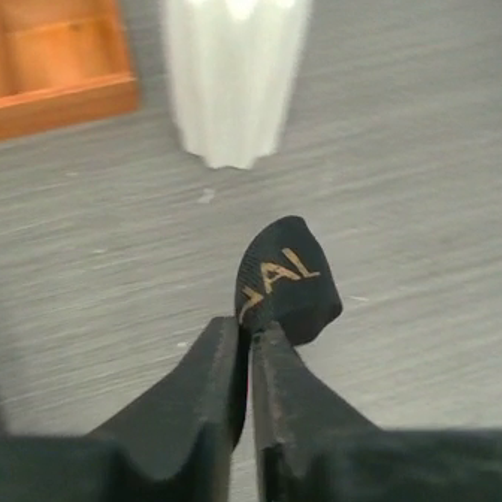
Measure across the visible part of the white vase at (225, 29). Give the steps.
Actual size ≈ 7.6 cm
Opposite edges: (163, 29), (305, 29)
Size in the image = 305 − 163 = 142 px
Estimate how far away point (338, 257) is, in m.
0.479
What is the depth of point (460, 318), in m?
0.472
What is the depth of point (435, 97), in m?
0.518
